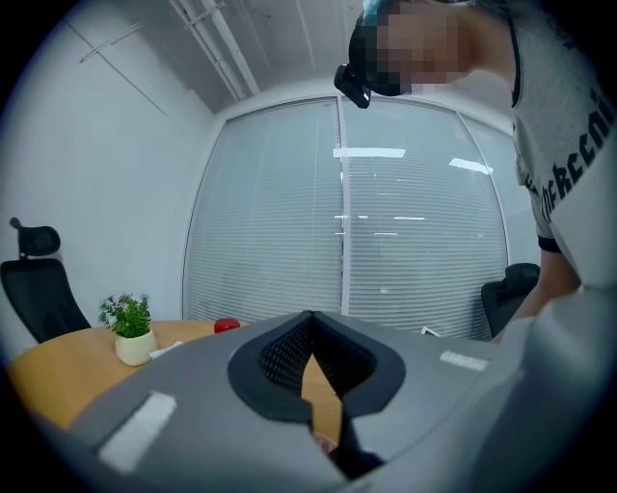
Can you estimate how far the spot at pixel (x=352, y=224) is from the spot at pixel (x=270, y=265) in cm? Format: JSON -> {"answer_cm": 45.1}
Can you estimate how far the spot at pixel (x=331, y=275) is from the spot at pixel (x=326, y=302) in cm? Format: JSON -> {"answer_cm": 12.8}
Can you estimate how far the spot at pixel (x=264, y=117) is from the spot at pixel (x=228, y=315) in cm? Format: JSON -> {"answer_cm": 145.6}
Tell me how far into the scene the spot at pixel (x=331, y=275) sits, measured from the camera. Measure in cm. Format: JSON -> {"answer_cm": 66.0}
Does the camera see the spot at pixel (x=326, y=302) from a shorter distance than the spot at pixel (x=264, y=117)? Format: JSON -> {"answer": true}
